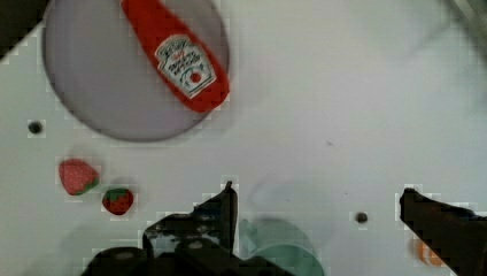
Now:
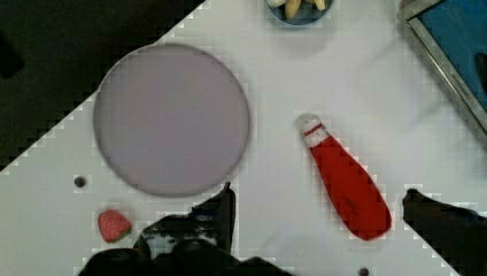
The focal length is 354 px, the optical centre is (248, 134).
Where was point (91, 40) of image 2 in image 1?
hidden
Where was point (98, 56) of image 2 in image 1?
hidden
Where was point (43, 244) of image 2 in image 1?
out of view
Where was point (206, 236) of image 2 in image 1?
on the gripper
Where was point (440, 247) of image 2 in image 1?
on the gripper
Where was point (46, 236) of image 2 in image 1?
out of view
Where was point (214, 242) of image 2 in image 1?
on the gripper
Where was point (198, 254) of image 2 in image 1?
on the gripper
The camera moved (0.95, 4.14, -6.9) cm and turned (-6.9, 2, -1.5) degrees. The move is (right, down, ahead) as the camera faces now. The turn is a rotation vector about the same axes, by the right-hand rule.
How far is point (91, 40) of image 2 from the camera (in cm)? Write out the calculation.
Same point in image 1: hidden, so can't triangulate
Depth by eye ≈ 119.5 cm
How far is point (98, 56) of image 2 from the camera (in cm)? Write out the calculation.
Same point in image 1: hidden, so can't triangulate
Depth by eye ≈ 119.8 cm
